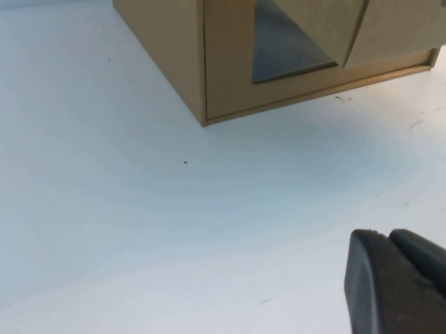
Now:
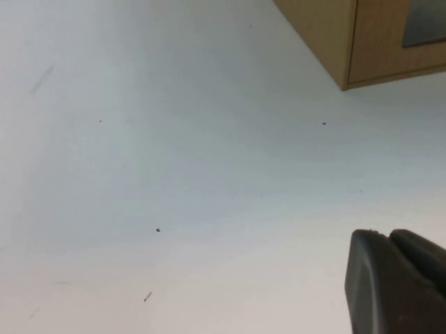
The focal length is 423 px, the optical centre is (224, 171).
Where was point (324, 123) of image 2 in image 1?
[186, 162]
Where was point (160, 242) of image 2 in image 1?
[2, 320]
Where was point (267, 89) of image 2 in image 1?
[128, 128]
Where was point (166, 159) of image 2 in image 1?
[12, 217]
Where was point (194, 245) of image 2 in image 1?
[43, 319]
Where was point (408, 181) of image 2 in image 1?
[266, 216]
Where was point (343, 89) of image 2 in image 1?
[203, 125]
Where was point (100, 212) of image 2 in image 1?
out of view
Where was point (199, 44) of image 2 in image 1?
[54, 80]
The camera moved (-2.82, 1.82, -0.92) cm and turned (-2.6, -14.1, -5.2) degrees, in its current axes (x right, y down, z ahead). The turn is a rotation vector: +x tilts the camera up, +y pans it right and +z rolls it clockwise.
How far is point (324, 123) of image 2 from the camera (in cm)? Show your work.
In image 1: (186, 162)
Lens distortion: small
Corrected for the turn = (186, 162) rotated by (2.6, 14.1, 5.2) degrees = (293, 144)
Shift in x = 293 - 324 = -31 px
Pixels from centre = 293 - 224 = 69 px
Depth = (focal length * move right - pixels from centre * move ahead) / shift = (423 * (-2.82) - 69 * (-0.92)) / (-31) = (-1192.86 - (-63.48)) / (-31) = -1129.38 / (-31) = 36.4 cm
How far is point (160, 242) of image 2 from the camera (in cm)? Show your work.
In image 1: (2, 320)
Lens distortion: small
Corrected for the turn = (2, 320) rotated by (2.6, 14.1, 5.2) degrees = (114, 272)
Shift in x = 114 - 160 = -46 px
Pixels from centre = 114 - 224 = -110 px
Depth = (focal length * move right - pixels from centre * move ahead) / shift = (423 * (-2.82) - (-110) * (-0.92)) / (-46) = (-1192.86 - 101.2) / (-46) = -1294.06 / (-46) = 28.1 cm
